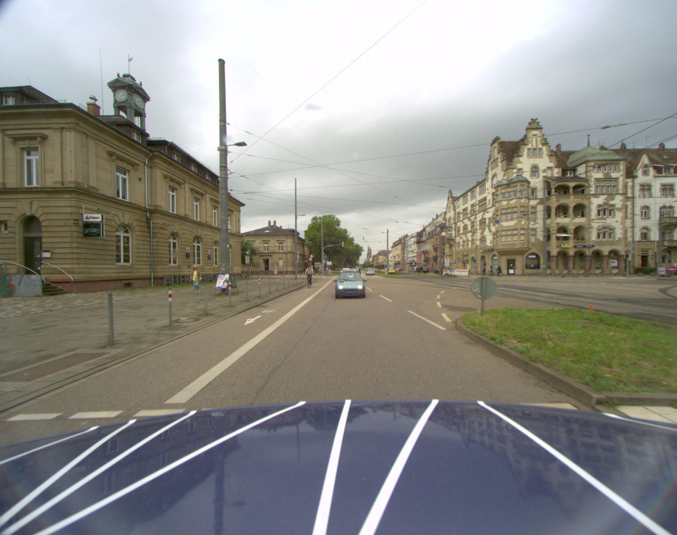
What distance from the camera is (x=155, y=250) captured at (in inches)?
796

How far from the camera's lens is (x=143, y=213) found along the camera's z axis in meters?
19.6

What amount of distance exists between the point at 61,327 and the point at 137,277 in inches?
492

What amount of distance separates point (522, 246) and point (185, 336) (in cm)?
4719

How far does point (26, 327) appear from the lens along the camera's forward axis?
7888 millimetres

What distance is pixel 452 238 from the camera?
210 ft

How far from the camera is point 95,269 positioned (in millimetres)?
15999

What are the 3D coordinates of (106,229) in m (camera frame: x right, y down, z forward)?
(-14.42, -2.33, 16.75)

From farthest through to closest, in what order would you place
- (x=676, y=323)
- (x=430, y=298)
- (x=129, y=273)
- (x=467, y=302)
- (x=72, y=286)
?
(x=129, y=273)
(x=72, y=286)
(x=430, y=298)
(x=467, y=302)
(x=676, y=323)

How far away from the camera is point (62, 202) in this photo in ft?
49.3

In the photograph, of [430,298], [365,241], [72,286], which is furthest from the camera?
[365,241]

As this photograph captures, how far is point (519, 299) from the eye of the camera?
1214cm

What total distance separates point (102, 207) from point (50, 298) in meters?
6.07

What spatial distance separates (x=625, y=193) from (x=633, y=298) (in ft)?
136

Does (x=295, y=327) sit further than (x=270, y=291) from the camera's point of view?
No

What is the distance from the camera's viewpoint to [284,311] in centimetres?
1074

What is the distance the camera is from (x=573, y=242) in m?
38.5

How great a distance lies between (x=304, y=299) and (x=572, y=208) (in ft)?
152

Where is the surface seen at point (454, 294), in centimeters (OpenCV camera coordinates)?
(681, 160, 1479)

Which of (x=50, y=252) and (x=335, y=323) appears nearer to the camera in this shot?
(x=335, y=323)

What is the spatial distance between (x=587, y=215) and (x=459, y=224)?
81.5 ft

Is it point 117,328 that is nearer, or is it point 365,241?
point 117,328

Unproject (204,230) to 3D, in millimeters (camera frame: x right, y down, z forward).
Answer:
(-13253, -3614, 26349)
